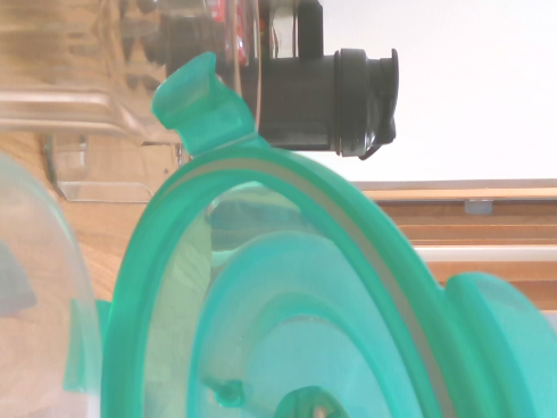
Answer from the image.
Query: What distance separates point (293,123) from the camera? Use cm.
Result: 61.6cm
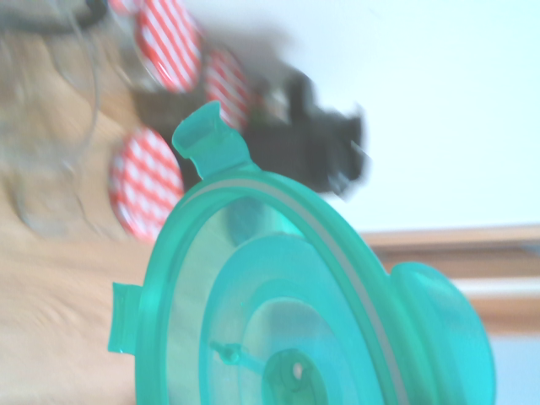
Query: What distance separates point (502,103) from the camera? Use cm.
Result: 63.1cm
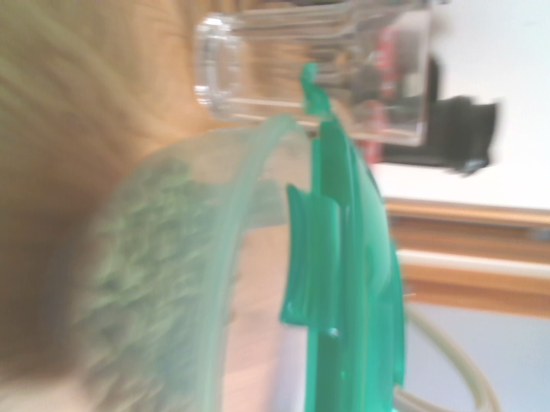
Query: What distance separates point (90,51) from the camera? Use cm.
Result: 23.2cm
